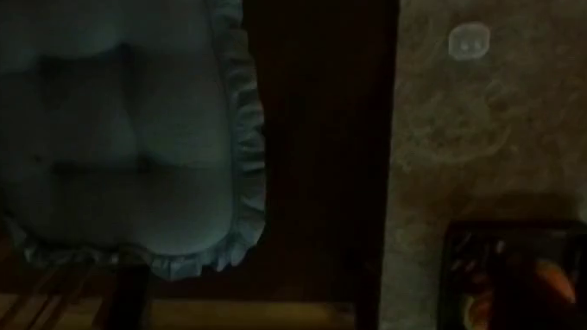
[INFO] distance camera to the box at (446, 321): 30.3 inches.
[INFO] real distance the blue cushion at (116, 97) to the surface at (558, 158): 21.2 inches.
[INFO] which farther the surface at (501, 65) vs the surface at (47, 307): The surface at (47, 307).
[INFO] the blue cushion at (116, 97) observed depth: 32.9 inches.
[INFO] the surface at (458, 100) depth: 28.0 inches.
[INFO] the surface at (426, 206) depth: 29.5 inches.
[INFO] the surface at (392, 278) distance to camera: 30.7 inches.
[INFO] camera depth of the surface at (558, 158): 28.9 inches.
